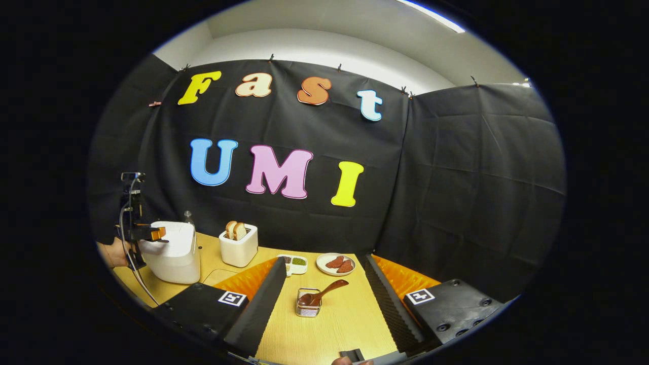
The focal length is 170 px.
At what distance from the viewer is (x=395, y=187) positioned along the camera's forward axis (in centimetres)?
106.6

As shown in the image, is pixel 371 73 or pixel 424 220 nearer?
pixel 424 220

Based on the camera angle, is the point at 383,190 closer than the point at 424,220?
No

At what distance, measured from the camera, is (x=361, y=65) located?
3.481ft

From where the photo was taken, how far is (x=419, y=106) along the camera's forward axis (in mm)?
979

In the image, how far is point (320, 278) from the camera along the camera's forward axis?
0.605 meters

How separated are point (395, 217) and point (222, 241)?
103.3 cm

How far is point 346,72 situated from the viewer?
96.8 centimetres

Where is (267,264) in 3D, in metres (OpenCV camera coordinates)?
(-0.053, 0.082, 0.125)

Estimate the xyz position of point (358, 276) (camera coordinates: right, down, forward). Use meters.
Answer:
(0.154, 0.478, 0.631)

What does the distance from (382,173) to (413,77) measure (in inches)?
56.64

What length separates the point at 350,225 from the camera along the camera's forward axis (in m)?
1.013

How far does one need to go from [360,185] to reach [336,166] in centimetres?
20.6

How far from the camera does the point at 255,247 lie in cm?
71.8

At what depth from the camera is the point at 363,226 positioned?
1038mm

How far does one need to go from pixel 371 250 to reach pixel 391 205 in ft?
1.304

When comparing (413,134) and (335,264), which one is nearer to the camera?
(335,264)

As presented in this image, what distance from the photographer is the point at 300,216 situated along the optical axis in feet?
3.100

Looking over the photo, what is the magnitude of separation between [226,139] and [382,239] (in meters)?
1.271

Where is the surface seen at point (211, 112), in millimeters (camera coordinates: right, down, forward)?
(-736, -533, 755)

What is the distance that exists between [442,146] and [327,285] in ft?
3.438
